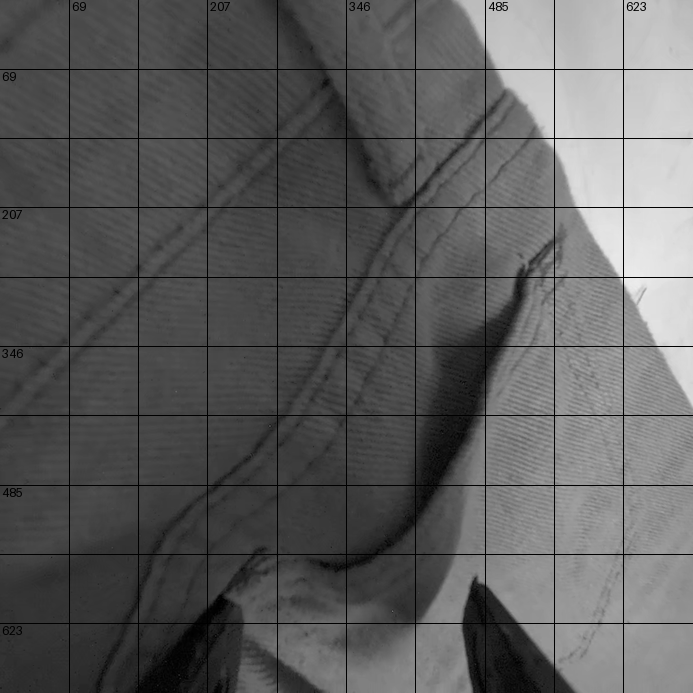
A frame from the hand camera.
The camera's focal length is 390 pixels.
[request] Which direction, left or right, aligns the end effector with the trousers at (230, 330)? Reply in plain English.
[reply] Hmm, left.
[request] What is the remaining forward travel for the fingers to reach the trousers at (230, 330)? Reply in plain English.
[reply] I'd say 1.0 centimetres.
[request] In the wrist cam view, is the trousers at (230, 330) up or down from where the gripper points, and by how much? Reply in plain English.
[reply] Roughly 5.8 centimetres up.
